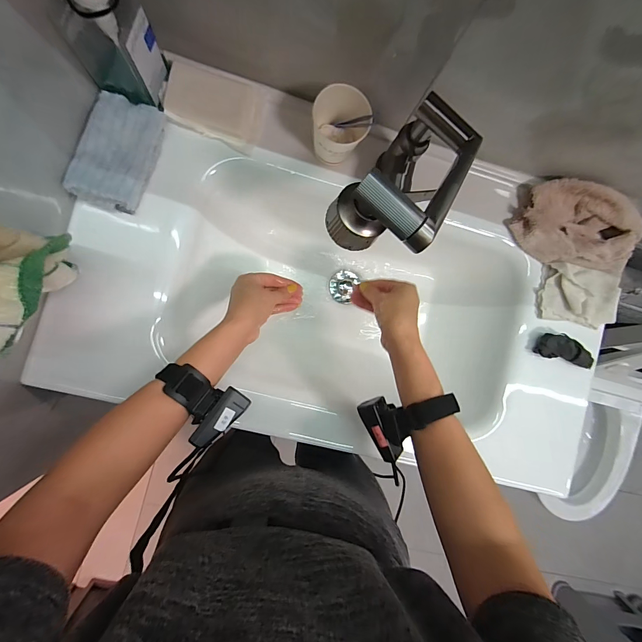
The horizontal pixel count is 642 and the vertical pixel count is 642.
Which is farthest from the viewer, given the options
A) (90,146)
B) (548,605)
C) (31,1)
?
(90,146)

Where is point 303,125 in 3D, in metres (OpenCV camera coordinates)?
(-0.026, -0.283, 0.484)

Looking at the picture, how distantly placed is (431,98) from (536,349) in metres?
0.386

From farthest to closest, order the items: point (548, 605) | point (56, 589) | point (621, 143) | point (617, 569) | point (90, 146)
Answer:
point (617, 569) → point (621, 143) → point (90, 146) → point (548, 605) → point (56, 589)

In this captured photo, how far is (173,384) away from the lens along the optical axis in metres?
0.332

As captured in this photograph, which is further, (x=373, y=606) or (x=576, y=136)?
(x=576, y=136)

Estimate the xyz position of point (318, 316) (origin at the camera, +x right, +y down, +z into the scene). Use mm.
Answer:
(-4, -9, 612)

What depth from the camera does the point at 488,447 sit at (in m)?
0.606

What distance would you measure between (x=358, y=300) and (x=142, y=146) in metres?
0.351

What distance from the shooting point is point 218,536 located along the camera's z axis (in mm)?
292

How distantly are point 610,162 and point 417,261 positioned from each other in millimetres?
318

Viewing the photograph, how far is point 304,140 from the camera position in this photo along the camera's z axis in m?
0.489

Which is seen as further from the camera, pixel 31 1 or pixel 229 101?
pixel 229 101

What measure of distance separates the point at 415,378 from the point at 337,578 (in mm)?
201

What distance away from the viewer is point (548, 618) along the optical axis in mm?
231

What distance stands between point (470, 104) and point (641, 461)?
6.251 ft

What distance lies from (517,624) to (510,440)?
410 millimetres

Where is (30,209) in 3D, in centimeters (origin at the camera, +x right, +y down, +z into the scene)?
(-32.1, -12.3, 36.9)

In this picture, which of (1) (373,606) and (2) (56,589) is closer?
(2) (56,589)

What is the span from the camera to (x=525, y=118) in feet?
1.724

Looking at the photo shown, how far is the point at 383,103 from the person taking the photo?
446 mm

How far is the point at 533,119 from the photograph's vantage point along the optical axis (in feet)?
1.703

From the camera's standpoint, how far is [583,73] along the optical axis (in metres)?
0.543
